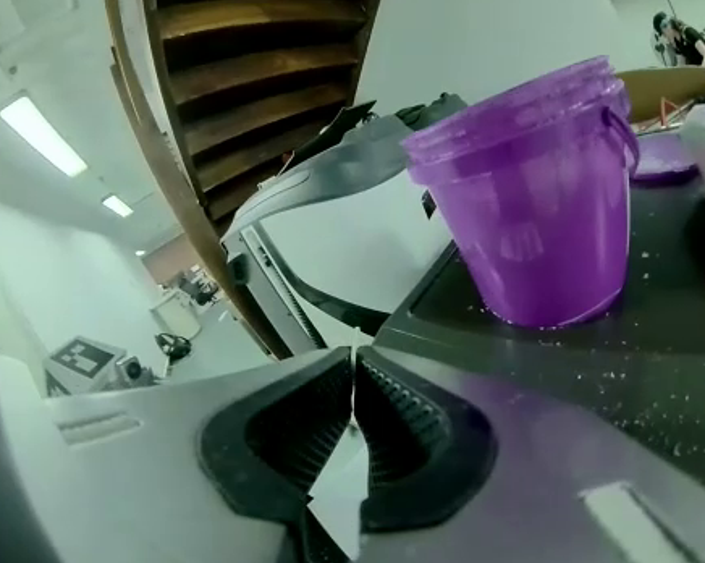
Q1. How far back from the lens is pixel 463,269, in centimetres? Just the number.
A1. 27.8

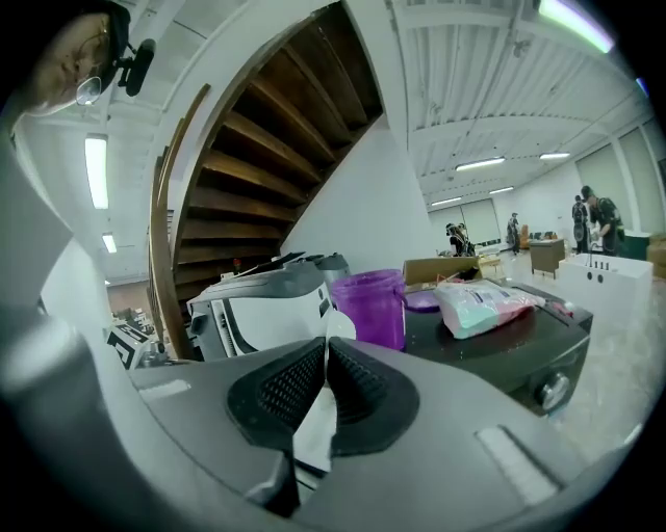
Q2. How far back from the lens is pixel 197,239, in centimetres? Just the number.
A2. 108.0

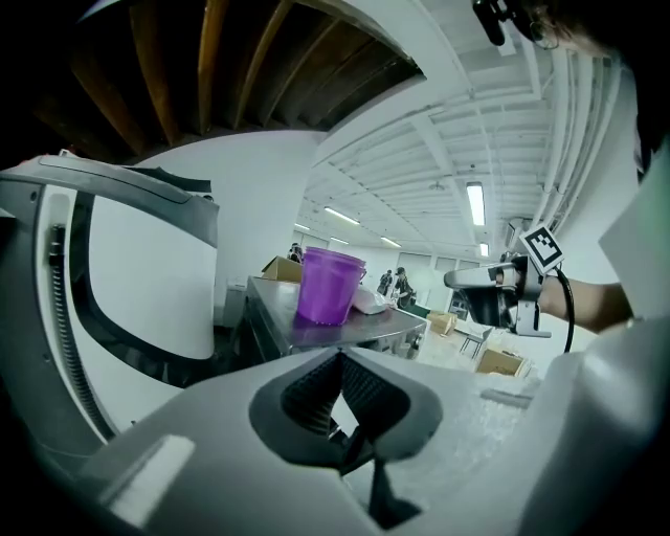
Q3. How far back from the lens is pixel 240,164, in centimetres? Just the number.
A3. 116.7

